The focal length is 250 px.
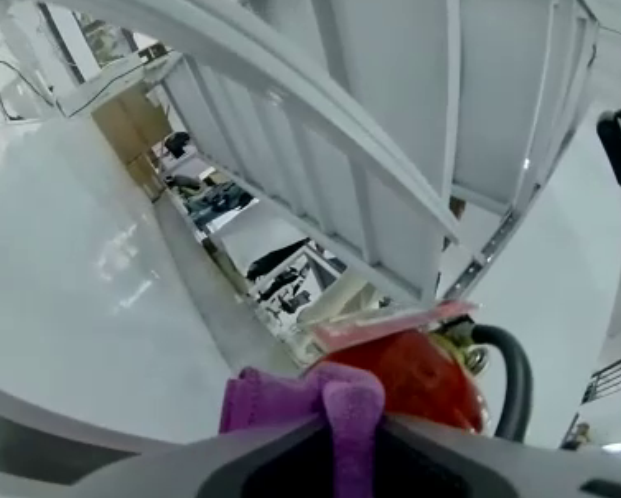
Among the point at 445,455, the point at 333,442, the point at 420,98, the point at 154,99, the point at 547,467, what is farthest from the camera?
the point at 154,99

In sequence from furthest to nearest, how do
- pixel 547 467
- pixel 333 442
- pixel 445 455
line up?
1. pixel 333 442
2. pixel 445 455
3. pixel 547 467

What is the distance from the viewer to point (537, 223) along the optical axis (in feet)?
1.15

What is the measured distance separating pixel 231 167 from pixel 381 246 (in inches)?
37.65

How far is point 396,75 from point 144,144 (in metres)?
1.72

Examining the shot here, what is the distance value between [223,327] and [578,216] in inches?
34.00

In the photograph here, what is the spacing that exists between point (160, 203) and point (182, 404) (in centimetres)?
139.5

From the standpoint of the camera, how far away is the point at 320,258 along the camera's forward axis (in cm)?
223.3

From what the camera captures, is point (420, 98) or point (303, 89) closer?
point (303, 89)

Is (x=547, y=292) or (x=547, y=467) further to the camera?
(x=547, y=292)

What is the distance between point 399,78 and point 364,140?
19.7cm

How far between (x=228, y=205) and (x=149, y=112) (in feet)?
3.06

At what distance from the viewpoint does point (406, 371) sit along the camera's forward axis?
0.11 m

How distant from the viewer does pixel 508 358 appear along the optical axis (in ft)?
0.30

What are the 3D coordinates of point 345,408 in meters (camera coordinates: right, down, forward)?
(0.013, 0.065, 0.088)

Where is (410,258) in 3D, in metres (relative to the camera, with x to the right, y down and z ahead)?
(0.190, 0.014, 0.447)

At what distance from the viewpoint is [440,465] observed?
0.05 metres

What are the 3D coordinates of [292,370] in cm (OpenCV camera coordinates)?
(-4.5, 25.7, 49.3)

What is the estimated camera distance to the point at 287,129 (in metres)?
0.55

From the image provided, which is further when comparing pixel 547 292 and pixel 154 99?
pixel 154 99

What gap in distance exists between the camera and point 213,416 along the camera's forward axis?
0.970 feet

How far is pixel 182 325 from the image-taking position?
0.50 metres

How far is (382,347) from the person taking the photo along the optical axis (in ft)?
0.40
